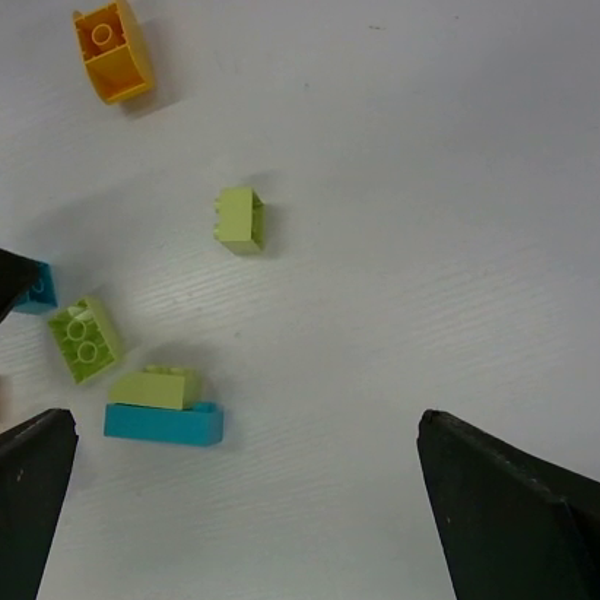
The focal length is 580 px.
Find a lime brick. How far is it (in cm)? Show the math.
Pixel: (238, 219)
Endpoints: (239, 186), (239, 253)
Size in the image = 253 - 186 = 67 px
Real size ~ 3.8 cm
Depth = focal length * real size / size in the image = 580 * 3.8 / 67 = 32.9 cm
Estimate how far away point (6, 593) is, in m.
0.11
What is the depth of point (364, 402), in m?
0.33
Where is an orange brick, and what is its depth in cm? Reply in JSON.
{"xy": [113, 48], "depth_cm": 34.8}
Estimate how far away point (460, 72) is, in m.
0.33
